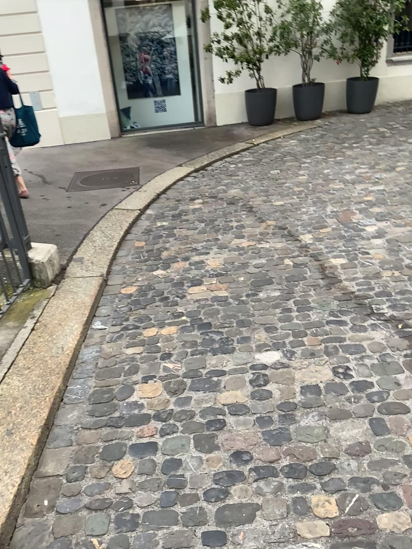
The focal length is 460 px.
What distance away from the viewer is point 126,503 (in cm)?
168

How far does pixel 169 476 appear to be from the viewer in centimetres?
177

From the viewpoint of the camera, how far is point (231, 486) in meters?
1.70

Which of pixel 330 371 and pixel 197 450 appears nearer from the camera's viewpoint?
pixel 197 450

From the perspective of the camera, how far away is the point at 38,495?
1758mm

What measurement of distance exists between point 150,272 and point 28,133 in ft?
4.12

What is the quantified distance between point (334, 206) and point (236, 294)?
1.76 metres

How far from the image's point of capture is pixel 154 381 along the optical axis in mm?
2271

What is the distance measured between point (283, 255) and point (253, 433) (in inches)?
67.8

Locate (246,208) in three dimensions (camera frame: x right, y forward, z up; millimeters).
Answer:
(406, 4453, 589)

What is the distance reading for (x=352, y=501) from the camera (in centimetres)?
159

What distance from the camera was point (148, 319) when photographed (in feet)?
9.18

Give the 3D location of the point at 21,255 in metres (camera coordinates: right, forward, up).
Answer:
(-1.21, 3.00, 0.09)

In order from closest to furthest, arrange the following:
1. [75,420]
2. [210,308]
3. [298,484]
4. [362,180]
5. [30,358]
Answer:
[298,484]
[75,420]
[30,358]
[210,308]
[362,180]

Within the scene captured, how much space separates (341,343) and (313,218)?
1.81 m

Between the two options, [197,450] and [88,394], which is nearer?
[197,450]

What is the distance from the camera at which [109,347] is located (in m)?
2.58

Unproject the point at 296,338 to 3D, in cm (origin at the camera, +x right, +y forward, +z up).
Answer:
(49, 245, -38)

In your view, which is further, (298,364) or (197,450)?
(298,364)

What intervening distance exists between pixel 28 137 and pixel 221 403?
2.17m

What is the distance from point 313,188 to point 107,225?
2083 millimetres

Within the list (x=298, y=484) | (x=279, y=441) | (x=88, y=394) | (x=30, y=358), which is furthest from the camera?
(x=30, y=358)

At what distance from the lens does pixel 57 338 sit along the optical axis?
2.59 meters
